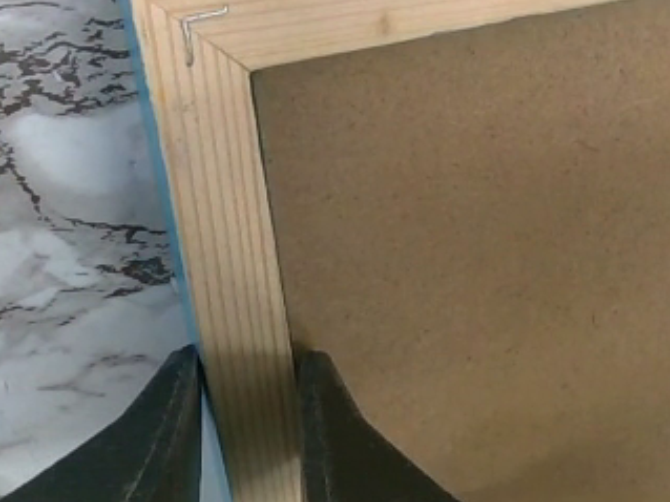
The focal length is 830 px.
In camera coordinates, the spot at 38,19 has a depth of 4.9 in.
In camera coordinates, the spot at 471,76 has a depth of 5.6 in.
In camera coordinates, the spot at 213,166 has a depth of 5.2 in.
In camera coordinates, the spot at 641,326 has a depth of 6.7 in.
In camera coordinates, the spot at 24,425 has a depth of 5.8 in.
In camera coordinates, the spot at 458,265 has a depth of 6.0 in.
